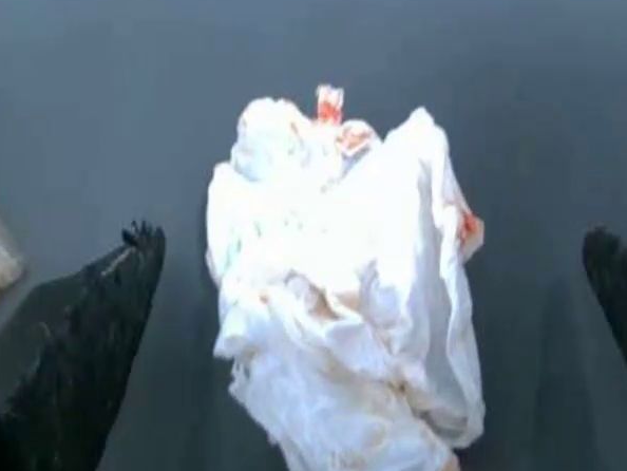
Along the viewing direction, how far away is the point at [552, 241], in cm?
about 12.9 cm
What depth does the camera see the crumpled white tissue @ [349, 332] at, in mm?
about 93 mm
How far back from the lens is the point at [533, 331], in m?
about 0.119 m
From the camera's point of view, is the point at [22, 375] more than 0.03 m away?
yes
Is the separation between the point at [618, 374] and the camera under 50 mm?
no
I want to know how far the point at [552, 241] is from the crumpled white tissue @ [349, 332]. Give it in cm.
about 6.6 cm
